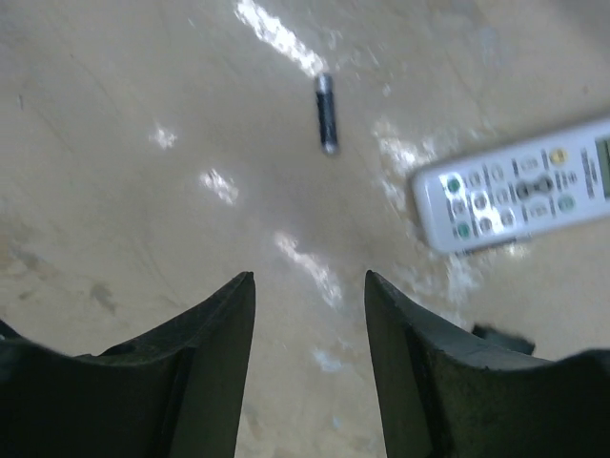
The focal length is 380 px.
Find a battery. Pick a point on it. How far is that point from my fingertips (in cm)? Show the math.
Where the fingertips would meet: at (308, 280), depth ≈ 14.9 cm
Battery: at (325, 95), depth ≈ 20.8 cm
Ahead = object depth − fingertip depth = 20.8 − 14.9 = 5.9 cm
Right of the fingertips ≈ 0.9 cm
Down from the fingertips ≈ -9.5 cm
Straight-line distance = √(ahead² + right² + down²) = √(5.9² + 0.9² + (-9.5)²) = 11.2 cm
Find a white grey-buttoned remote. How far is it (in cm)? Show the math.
Position in the image: (519, 191)
Edges: (508, 147), (532, 235)
Span in pixels = √((532 − 508)² + (235 − 147)²) = 91 px
True span ≈ 4.8 cm
Depth = focal length × true span / span in pixels = 380 × 4.8 / 91 = 20.0 cm
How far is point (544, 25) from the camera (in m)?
0.20
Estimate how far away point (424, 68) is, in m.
0.21
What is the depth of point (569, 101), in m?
0.20
